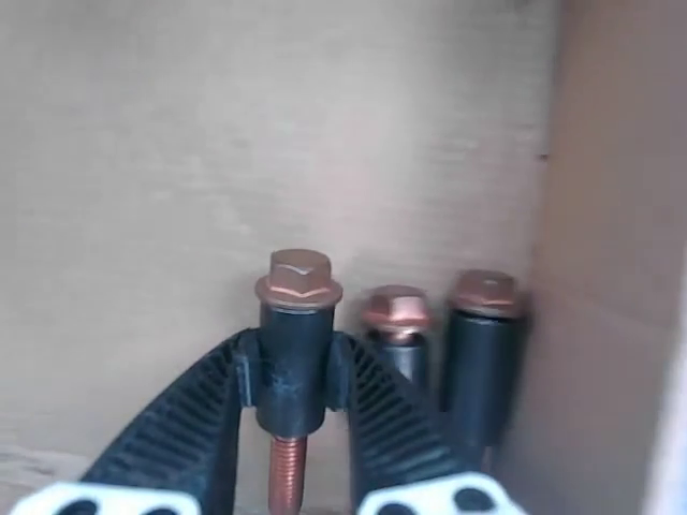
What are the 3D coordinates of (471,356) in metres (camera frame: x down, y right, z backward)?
(0.028, 0.034, -0.139)

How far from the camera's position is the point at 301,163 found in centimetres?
15.1

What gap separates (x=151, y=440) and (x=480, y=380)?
8.9 cm

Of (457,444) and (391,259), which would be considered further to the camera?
(391,259)

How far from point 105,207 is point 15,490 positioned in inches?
4.21

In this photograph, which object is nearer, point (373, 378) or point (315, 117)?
point (373, 378)

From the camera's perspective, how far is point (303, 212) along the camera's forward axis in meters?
0.15

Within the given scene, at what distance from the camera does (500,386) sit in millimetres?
140

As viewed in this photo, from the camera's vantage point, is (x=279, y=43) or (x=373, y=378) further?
(x=279, y=43)

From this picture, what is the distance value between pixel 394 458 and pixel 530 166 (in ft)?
0.32

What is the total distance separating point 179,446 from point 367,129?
0.329ft

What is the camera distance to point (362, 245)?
0.497ft

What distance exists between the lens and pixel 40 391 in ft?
0.54

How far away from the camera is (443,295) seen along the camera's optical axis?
0.15 meters

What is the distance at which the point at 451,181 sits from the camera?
147mm

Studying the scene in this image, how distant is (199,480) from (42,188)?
121 millimetres

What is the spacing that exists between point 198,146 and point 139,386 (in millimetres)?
82

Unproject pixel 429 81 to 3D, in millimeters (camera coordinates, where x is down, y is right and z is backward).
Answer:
(-52, 23, -142)

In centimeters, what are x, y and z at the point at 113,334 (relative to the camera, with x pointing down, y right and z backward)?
(2.5, -7.9, -16.2)

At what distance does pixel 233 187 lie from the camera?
0.15 meters

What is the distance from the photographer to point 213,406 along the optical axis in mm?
98
